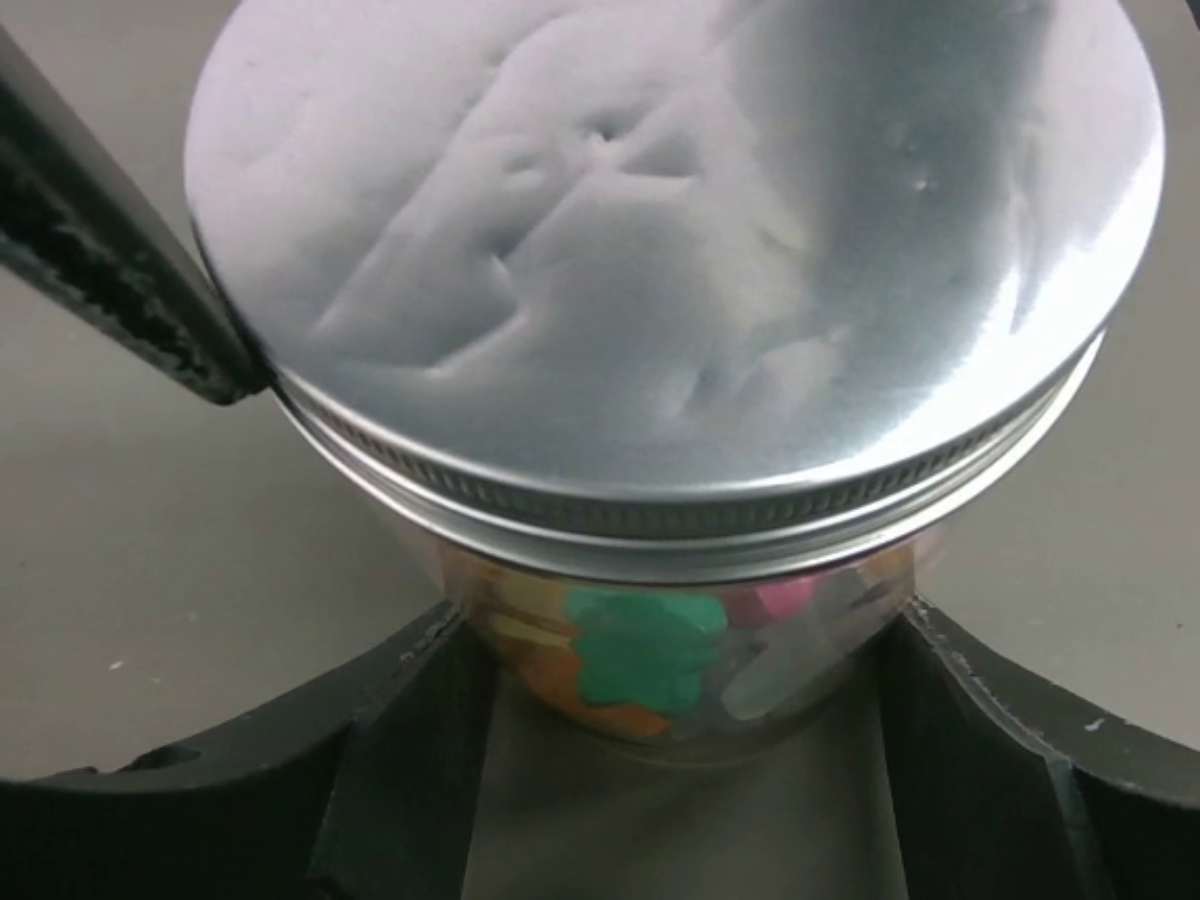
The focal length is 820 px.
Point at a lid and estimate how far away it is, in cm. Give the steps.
Pixel: (693, 287)
Opposite edges: (222, 290), (1123, 290)
Apparent size = 1123 - 222 = 901 px
Real size: about 6.7 cm
Depth = focal length * real size / apparent size = 820 * 6.7 / 901 = 6.1 cm
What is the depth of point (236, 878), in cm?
6.1
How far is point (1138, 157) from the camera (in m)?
0.07
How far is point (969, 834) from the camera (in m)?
0.09
